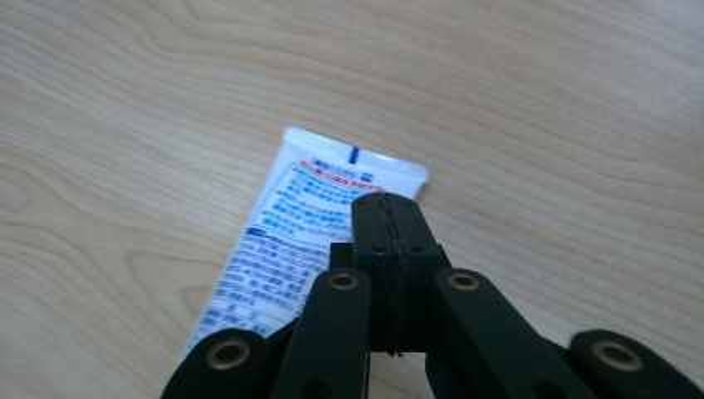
Is pixel (306, 205) more than 7 cm from where the picture was taken? Answer in JSON.

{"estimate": true}

Calculate the distance from pixel (482, 137) to pixel (336, 85). Use cm. Answer in JSON.

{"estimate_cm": 7.0}

What's the camera depth reading for pixel (482, 137) in cm? Answer in JSON.

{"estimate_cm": 15.6}

Judging from the image, how far is pixel (391, 291) from pixel (415, 62) in cm? Answer in JSON.

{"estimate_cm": 12.8}

Tell me the distance from the viewpoint to pixel (415, 62). Use cm. Answer in JSON.

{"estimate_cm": 17.3}

Distance of pixel (105, 208) from camera < 8 cm? Answer in JSON.

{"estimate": false}

